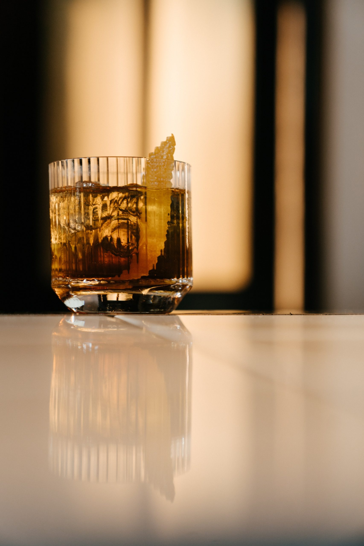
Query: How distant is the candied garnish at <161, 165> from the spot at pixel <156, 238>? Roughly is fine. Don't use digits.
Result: Four centimetres.
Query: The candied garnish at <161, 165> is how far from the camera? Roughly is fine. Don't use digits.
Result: Thirty-nine centimetres.
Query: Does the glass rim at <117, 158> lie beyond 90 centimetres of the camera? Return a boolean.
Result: False
